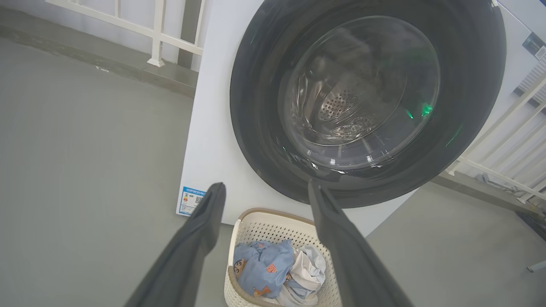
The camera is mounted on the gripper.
<question>Please tell me the depth of the spot at pixel (307, 229) as seen from the camera. Use millimeters. Reply in plain English.</question>
<answer>Around 576 millimetres.</answer>
<question>Report the depth value at the clothes located at (277, 270). Use millimeters. Reply in plain English.</question>
<answer>The depth is 448 millimetres.</answer>
<question>What's the depth to the basket located at (273, 213) in millimeters? Reply in plain English.</question>
<answer>550 millimetres.</answer>
<question>what depth is the door located at (256, 107) at
Use millimeters. Reply in plain English.</question>
<answer>372 millimetres or so.</answer>
